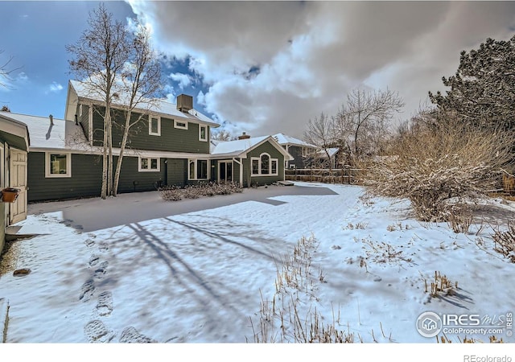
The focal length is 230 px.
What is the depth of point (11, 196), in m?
3.936
